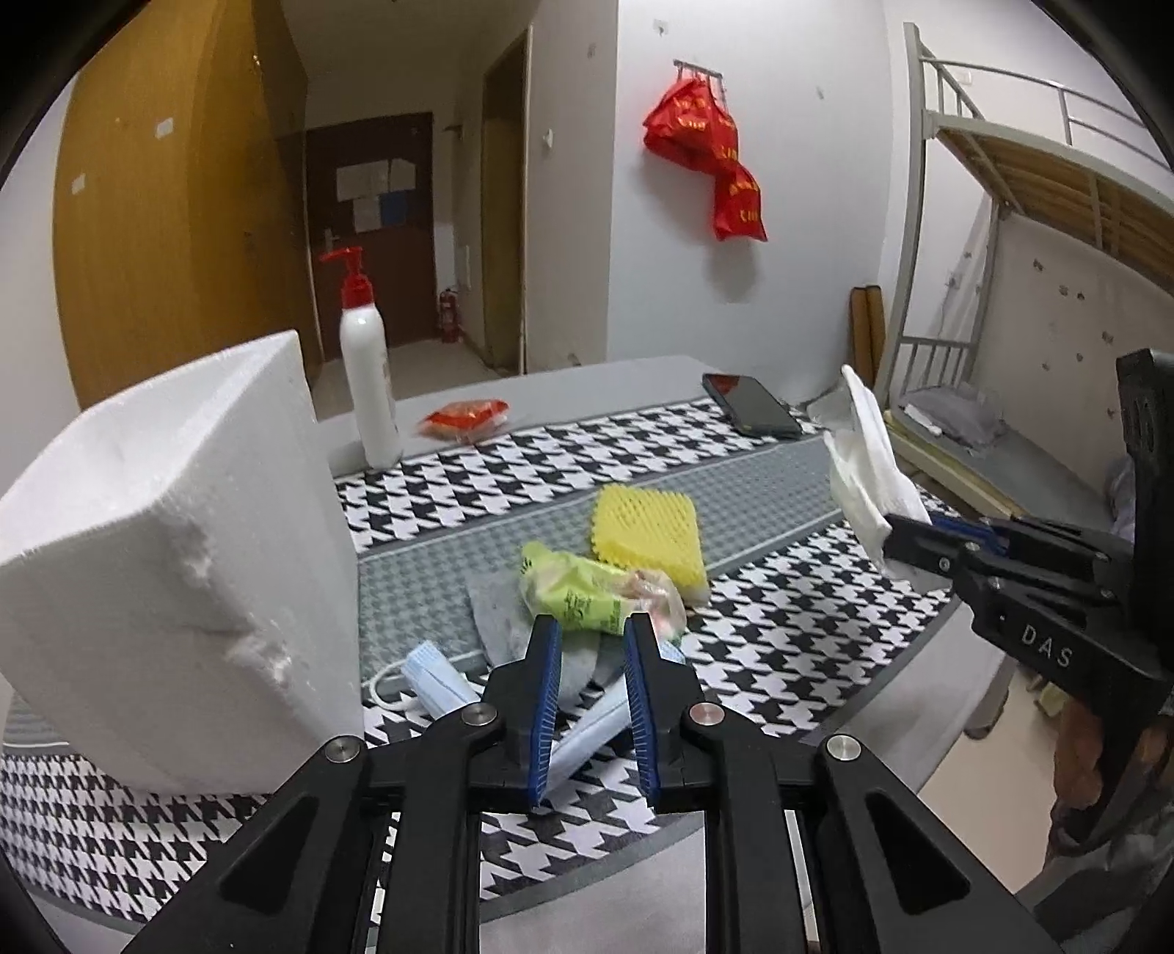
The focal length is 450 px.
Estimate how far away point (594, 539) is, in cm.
27.2
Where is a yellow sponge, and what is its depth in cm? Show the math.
Location: (642, 528)
Endpoints: (592, 535), (701, 550)
Span in the image = sqrt((701 - 592)^2 + (550 - 535)^2) = 110 px
Physical span ≈ 6.9 cm
Distance from the camera = focal length * physical span / span in the image = 450 * 6.9 / 110 = 28.2 cm
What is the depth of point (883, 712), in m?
0.19
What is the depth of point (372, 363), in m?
0.33
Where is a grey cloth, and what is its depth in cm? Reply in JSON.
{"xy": [968, 415], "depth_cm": 114.7}
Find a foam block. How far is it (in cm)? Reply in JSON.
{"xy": [242, 574], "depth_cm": 10.4}
